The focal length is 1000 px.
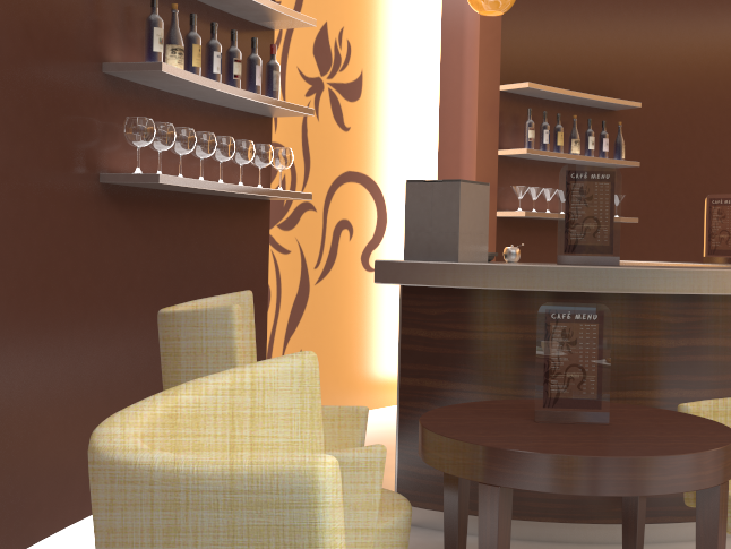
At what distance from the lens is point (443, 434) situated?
260 centimetres

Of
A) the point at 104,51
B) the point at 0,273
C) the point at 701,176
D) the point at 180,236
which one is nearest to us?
the point at 0,273

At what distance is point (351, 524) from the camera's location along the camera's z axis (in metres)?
2.42

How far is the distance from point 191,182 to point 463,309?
1.21 m

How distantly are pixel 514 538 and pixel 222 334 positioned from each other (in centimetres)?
210

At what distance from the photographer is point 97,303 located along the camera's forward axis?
3.93 m

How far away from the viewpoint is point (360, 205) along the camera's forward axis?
691 cm

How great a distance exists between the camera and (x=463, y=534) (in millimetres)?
3054

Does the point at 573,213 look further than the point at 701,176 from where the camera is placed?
No

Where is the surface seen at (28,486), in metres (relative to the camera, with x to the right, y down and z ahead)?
(-1.14, 0.72, 3.51)

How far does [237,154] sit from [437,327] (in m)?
1.30

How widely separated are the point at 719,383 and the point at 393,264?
1401 millimetres

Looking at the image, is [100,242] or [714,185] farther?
[714,185]

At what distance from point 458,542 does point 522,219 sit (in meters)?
4.26

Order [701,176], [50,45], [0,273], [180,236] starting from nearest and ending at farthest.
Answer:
[0,273] → [50,45] → [180,236] → [701,176]

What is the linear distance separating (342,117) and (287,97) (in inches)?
20.6

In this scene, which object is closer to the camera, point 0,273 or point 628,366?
point 0,273

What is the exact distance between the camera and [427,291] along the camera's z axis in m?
4.10

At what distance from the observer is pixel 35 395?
3.53 meters

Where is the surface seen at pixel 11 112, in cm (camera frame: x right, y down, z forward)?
(-114, -52, 331)

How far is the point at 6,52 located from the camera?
3.27 m

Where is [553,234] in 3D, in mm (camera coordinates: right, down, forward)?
(1377, -289, 7260)

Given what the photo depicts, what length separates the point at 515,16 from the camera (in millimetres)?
6904
